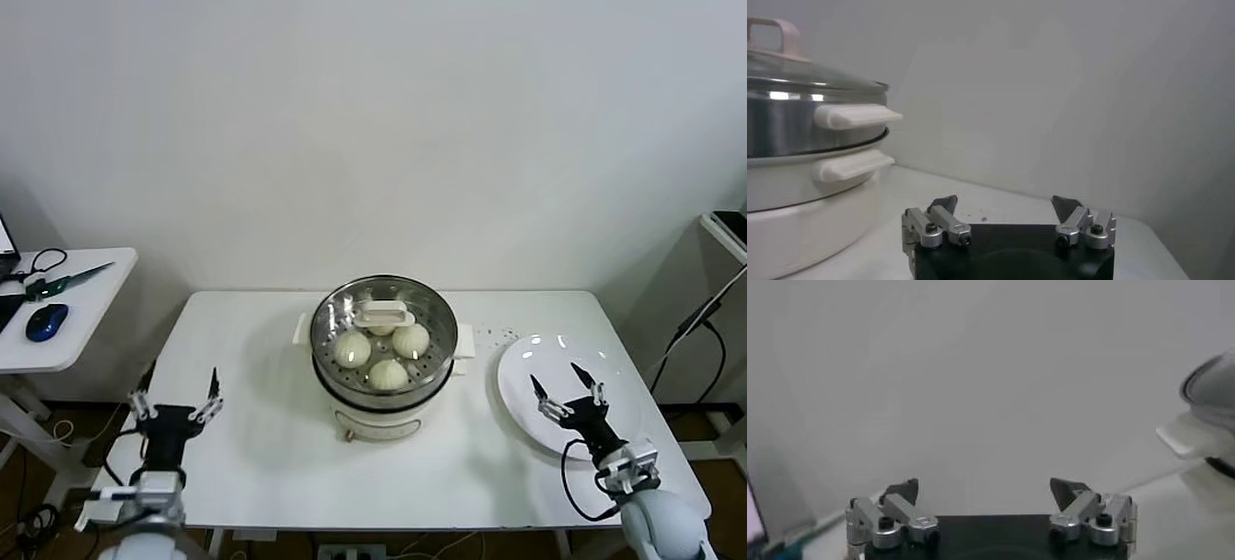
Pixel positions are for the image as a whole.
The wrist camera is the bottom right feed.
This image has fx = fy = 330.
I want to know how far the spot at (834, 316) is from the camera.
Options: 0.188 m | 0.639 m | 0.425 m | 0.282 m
0.639 m
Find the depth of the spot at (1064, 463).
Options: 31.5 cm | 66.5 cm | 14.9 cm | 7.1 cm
66.5 cm
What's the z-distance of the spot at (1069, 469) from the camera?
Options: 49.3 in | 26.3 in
26.3 in
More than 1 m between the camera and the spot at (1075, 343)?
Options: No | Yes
No
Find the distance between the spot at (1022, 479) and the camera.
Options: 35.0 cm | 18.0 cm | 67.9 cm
67.9 cm
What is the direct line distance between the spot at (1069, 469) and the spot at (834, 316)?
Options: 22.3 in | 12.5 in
22.3 in
